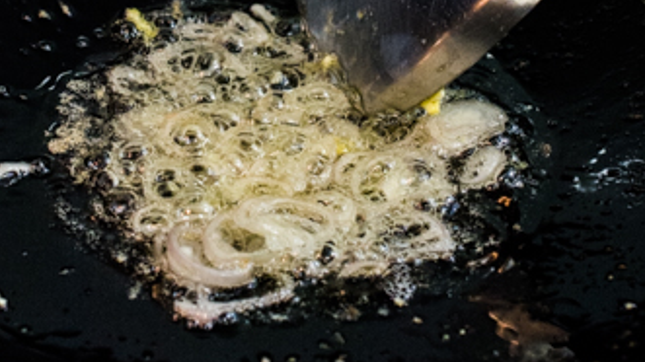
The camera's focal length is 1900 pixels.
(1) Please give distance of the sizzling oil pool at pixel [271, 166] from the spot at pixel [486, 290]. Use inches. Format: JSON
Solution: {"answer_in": 2.2}
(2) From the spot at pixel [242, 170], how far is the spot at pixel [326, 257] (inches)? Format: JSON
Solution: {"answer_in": 1.3}
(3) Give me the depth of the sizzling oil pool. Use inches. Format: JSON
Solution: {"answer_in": 15.9}
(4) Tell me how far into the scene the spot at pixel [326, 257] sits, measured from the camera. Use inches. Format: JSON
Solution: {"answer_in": 14.9}
